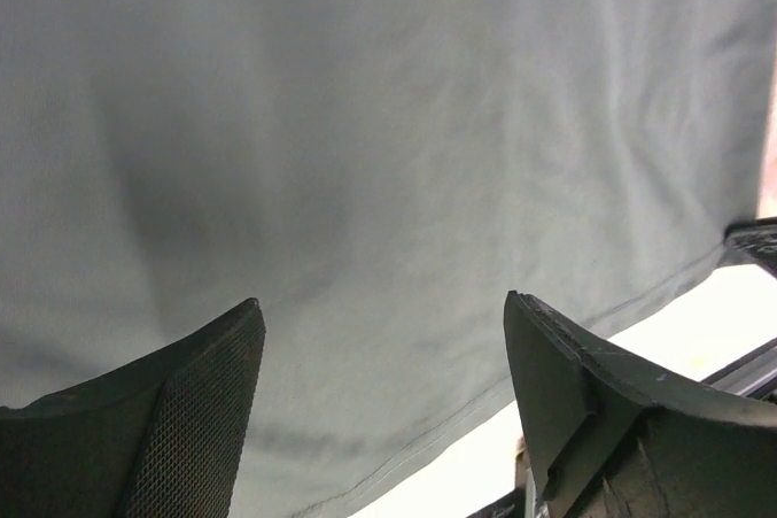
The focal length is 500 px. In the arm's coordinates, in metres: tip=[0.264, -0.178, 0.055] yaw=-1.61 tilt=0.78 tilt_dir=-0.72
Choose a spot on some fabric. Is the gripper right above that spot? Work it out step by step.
Fabric: at (366, 145)
Going straight down, the gripper lands at: (330, 267)
Offset right in the image: about 0.014 m
Offset up in the image: about 0.044 m
Image right, in the arm's axes = (cos(yaw), sin(yaw)) = (cos(-1.61), sin(-1.61)) = (-0.039, -0.999)
Image up, in the arm's axes = (-sin(yaw), cos(yaw)) = (0.999, -0.039)
Move = offset right * image right + offset up * image up = 0.014 * (-0.039, -0.999) + 0.044 * (0.999, -0.039) = (0.043, -0.016) m
Goal = tip + move = (0.264, -0.178) + (0.043, -0.016) = (0.307, -0.194) m
Length of the move = sqrt(0.043^2 + (-0.016)^2) = 0.046 m
Lined up (within 0.02 m)? 0.046 >= 0.02, so no
